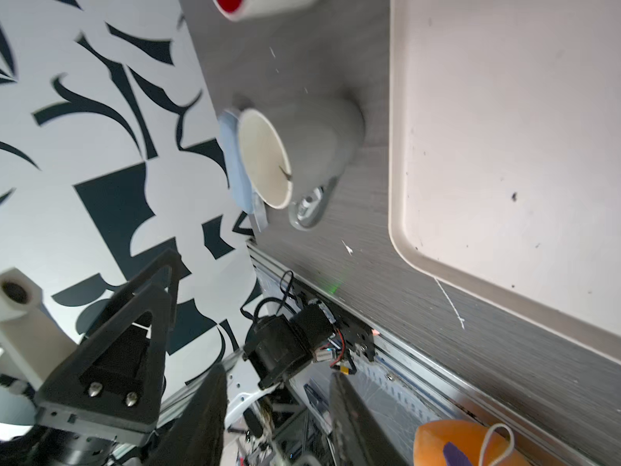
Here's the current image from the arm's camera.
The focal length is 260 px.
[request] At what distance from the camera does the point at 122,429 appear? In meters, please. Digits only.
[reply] 0.14
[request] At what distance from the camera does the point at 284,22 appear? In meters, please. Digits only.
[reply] 0.28
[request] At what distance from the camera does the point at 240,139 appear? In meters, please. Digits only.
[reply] 0.23
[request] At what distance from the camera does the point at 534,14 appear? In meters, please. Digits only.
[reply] 0.15
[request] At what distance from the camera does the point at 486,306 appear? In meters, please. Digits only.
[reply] 0.24
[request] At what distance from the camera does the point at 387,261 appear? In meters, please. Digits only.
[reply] 0.31
